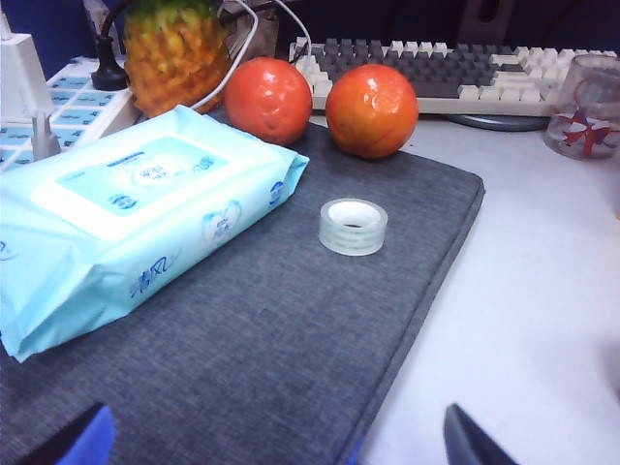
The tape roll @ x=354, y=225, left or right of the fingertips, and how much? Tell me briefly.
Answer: Just about 3.1 centimetres to the right.
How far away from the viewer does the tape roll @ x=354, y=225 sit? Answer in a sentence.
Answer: The depth is 29.3 centimetres.
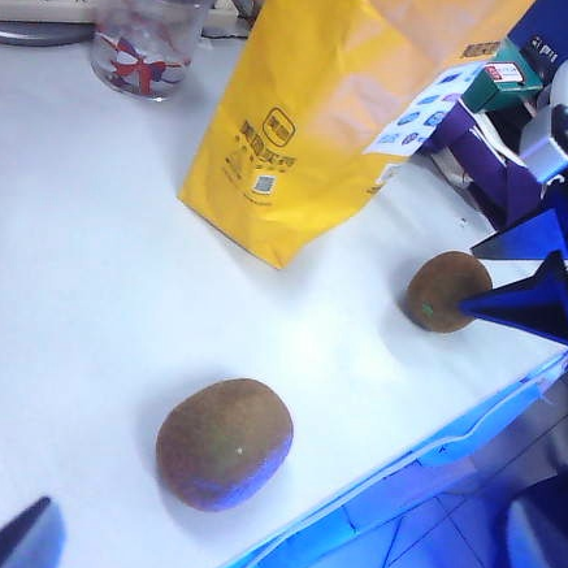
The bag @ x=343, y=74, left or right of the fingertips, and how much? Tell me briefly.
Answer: Just about 0.9 centimetres to the right.
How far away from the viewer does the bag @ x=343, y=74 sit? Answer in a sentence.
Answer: The depth is 31.2 centimetres.
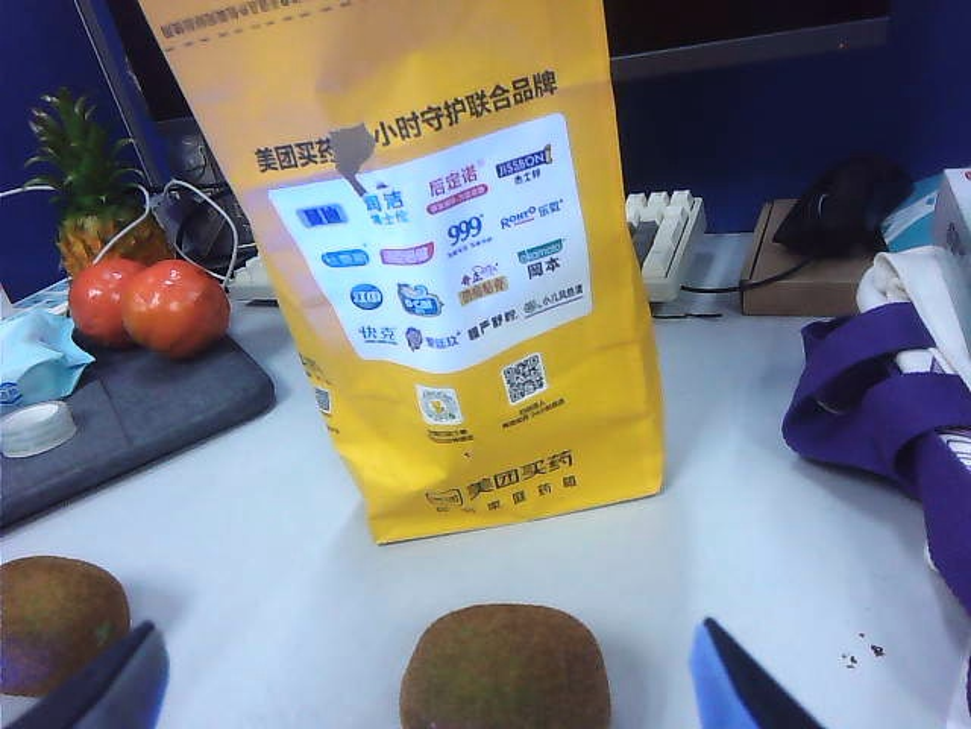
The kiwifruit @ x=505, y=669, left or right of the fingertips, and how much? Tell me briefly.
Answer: Just about 1.1 centimetres to the right.
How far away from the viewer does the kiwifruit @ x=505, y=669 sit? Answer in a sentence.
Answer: The depth is 22.8 centimetres.
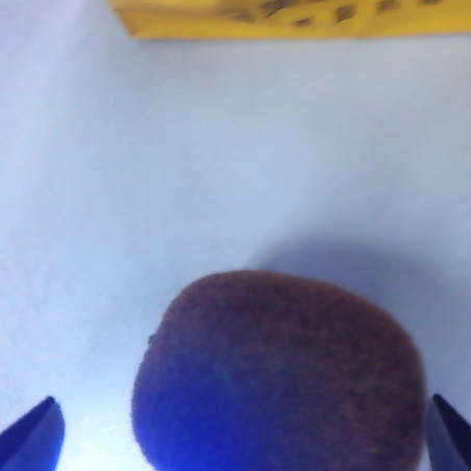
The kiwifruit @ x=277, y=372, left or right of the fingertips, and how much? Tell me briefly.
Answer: Just about 0.6 centimetres to the right.
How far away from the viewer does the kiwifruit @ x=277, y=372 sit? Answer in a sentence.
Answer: The depth is 9.9 centimetres.
